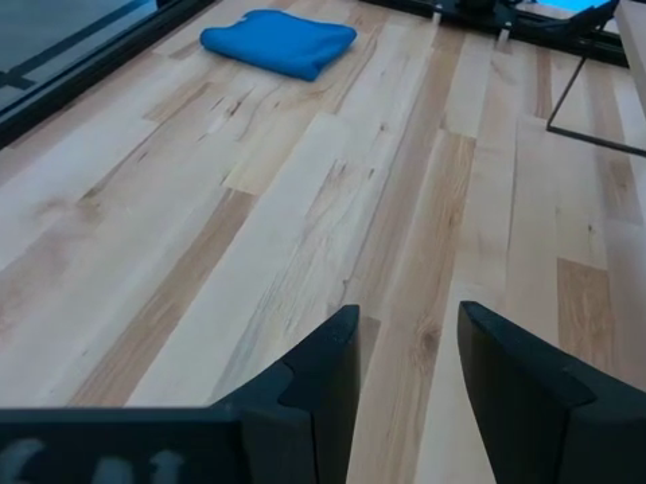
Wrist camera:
(1) Give the 3D distance separating the point at [341, 207] and the point at [463, 249]. (in centimeters)
Solution: 11.3 cm
(2) Estimate the camera's range to the point at [63, 375]. (in centimeters)
Solution: 27.9 cm
(3) Distance of the point at [341, 207] from the lens? (in centimeters)
Solution: 38.8 cm
(4) What's the distance to the point at [560, 387] from the camera position? (in centimeters)
Solution: 6.0 cm
(5) So how far away from us is the point at [38, 59] in this picture? (in centimeters)
Solution: 203.8 cm
(6) What is the distance between the camera and the point at [463, 249]? (in centimeters)
Solution: 36.7 cm
